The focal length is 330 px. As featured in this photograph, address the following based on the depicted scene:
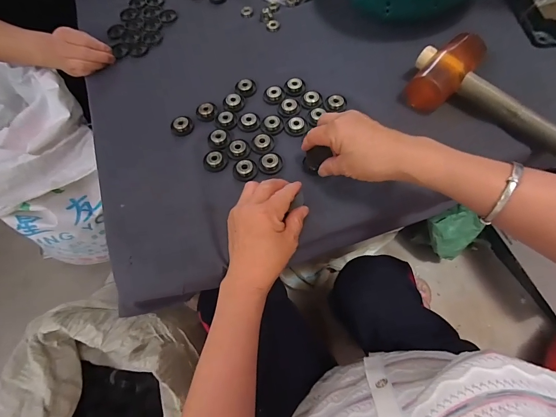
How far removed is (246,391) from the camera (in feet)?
1.010

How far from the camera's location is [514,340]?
773 mm

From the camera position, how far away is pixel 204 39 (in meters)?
0.574

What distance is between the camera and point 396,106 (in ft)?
1.564

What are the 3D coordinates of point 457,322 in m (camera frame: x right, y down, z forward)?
(0.444, 0.282, 0.809)

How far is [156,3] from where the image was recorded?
0.630 m

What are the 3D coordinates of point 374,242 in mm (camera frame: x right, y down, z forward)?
(260, 92, 885)

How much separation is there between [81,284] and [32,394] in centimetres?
47.7

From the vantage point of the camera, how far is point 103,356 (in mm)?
638

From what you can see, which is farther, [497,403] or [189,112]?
[189,112]

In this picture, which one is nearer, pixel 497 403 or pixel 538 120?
pixel 497 403

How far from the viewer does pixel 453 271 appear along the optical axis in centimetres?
86.0

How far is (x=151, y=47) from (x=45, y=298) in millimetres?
811

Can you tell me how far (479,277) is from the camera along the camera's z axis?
0.851 m

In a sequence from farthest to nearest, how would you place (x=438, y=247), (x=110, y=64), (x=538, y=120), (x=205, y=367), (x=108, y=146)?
(x=438, y=247), (x=110, y=64), (x=108, y=146), (x=538, y=120), (x=205, y=367)

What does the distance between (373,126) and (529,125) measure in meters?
0.233

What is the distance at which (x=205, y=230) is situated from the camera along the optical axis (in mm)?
399

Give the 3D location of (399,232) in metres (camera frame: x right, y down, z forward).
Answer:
(0.332, 0.066, 0.894)

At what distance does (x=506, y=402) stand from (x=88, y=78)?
67.2cm

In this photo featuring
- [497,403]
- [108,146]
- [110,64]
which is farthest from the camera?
[110,64]

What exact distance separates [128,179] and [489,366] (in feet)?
1.453

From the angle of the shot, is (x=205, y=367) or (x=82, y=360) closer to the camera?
(x=205, y=367)

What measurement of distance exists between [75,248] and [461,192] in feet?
2.369
